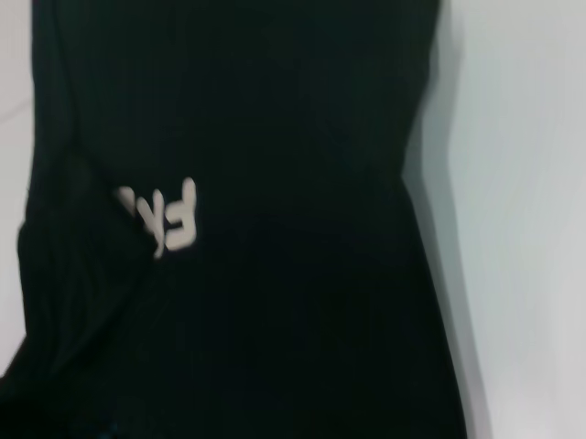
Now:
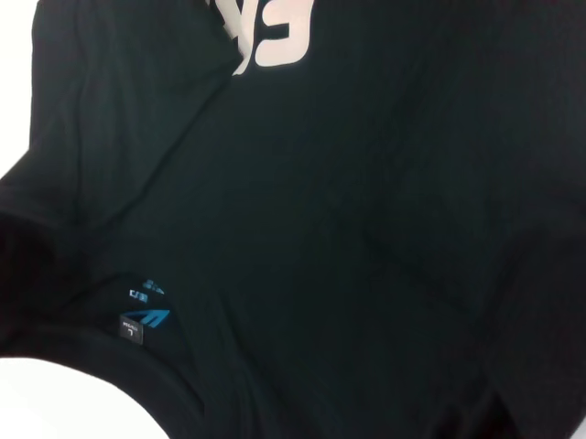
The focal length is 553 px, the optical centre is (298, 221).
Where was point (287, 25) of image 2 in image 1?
[180, 219]
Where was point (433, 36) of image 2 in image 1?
[262, 215]
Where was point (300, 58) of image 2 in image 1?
[193, 241]
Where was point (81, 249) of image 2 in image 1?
[67, 413]
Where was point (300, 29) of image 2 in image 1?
[189, 221]
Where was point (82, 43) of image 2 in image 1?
[54, 252]
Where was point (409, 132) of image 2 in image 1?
[260, 280]
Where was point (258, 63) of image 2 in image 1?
[168, 248]
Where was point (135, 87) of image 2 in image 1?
[93, 278]
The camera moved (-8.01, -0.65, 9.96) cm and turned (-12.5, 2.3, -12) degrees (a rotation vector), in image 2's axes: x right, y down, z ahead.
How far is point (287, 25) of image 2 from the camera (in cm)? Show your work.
In image 1: (180, 219)
Lens distortion: small
Corrected for the turn = (180, 219) rotated by (12.5, -2.3, 12) degrees = (169, 68)
Disparity in x = 169 - 287 = -118 px
Pixels from centre = 169 - 298 = -129 px
Depth = (focal length * move right - pixels from centre * move ahead) / disparity = (553 * (-8.01) - (-129) * 9.96) / (-118) = (-4429.53 - (-1284.84)) / (-118) = -3144.69 / (-118) = 26.6 cm
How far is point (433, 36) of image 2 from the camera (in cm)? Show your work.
In image 1: (262, 215)
Lens distortion: small
Corrected for the turn = (262, 215) rotated by (12.5, -2.3, 12) degrees = (253, 83)
Disparity in x = 253 - 433 = -180 px
Pixels from centre = 253 - 298 = -45 px
Depth = (focal length * move right - pixels from centre * move ahead) / disparity = (553 * (-8.01) - (-45) * 9.96) / (-180) = (-4429.53 - (-448.2)) / (-180) = -3981.33 / (-180) = 22.1 cm
